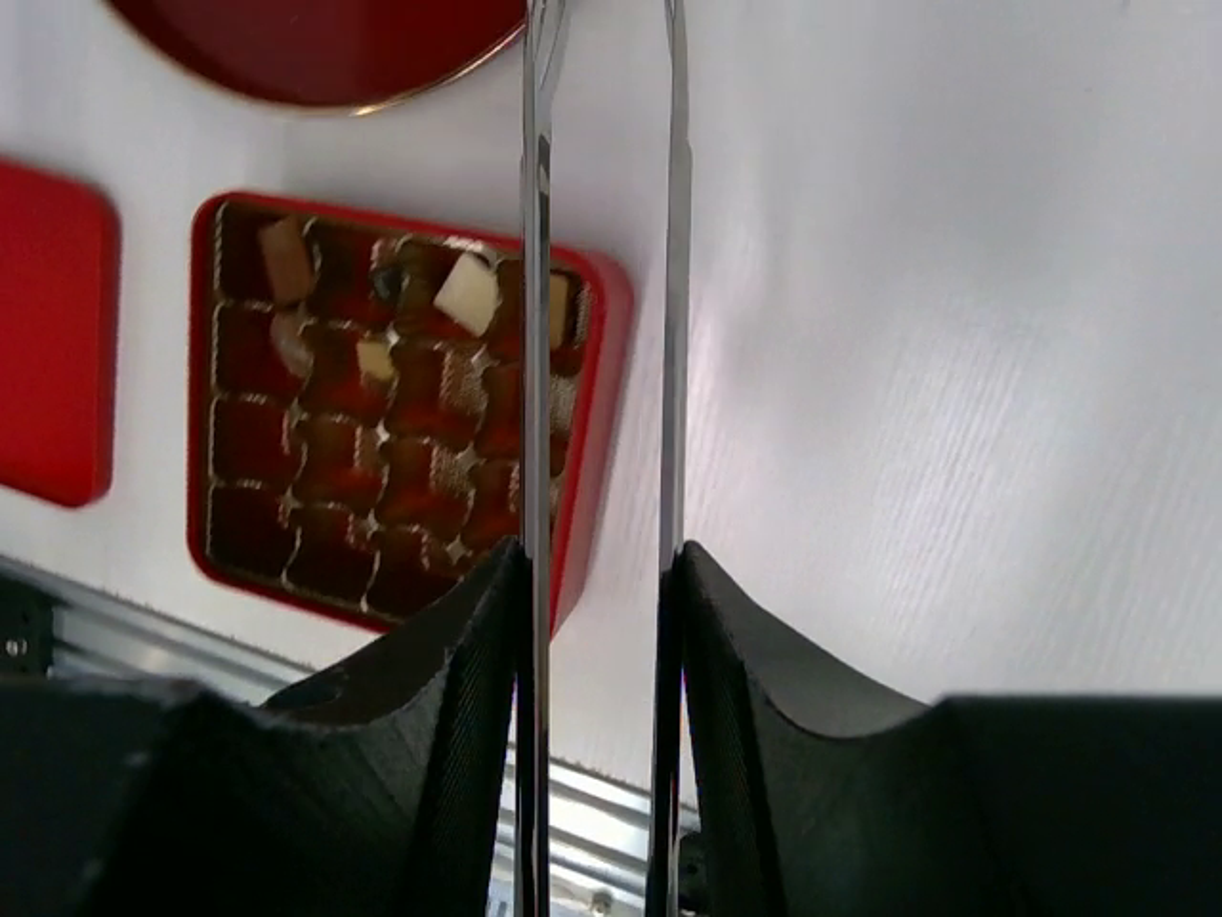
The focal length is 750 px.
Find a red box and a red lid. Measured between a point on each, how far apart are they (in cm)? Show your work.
Red box: at (354, 478), depth: about 36.3 cm
Red lid: at (58, 224), depth: about 39.2 cm
Difference across the image: about 21.5 cm
Depth difference = 39.2 - 36.3 = 2.9 cm
Distance = sqrt(difference across the image^2 + depth difference^2) = sqrt(21.5^2 + 2.9^2) = 21.7 cm
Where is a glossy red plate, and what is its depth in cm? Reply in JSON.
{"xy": [291, 52], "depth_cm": 34.0}
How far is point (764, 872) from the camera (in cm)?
6.7
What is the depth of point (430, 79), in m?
0.317
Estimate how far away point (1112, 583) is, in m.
0.316
